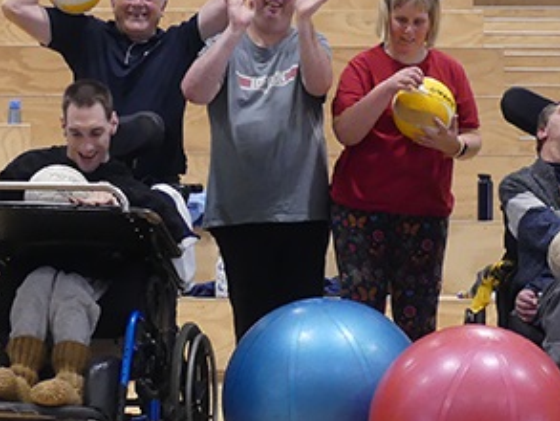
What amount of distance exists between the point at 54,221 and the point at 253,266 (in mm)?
665

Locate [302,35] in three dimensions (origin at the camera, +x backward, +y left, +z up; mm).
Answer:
(-4536, -59, 447)

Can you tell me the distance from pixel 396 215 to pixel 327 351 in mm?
629

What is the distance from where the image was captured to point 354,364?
4.11m

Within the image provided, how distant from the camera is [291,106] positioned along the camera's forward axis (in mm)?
4630

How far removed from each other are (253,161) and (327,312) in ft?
1.80

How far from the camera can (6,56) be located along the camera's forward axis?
30.6ft

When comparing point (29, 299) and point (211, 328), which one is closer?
point (29, 299)

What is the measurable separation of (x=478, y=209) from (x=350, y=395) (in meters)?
4.20

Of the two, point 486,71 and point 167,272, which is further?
point 486,71

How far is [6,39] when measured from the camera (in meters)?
9.98

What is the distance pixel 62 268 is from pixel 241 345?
0.48 metres

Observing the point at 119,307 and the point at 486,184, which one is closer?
the point at 119,307

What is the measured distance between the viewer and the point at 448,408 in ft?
12.4

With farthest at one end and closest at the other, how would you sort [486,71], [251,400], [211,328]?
[486,71], [211,328], [251,400]

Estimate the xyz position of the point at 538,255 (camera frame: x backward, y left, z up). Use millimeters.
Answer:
(-4569, -664, -116)

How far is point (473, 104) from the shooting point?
4.76 m

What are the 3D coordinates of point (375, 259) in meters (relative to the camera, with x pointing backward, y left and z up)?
(-4.65, -0.25, -0.13)

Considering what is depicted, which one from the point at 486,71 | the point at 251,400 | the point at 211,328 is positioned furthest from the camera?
the point at 486,71

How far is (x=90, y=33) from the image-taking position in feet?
15.9

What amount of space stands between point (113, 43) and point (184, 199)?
1.71ft

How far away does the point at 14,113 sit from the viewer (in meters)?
8.29

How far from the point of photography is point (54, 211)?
417 cm
